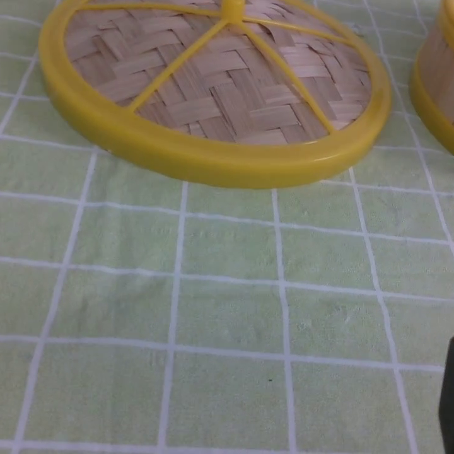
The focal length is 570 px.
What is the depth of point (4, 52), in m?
0.333
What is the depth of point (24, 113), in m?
0.298
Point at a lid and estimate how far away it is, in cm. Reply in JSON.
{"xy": [227, 99], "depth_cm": 30.2}
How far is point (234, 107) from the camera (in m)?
0.301
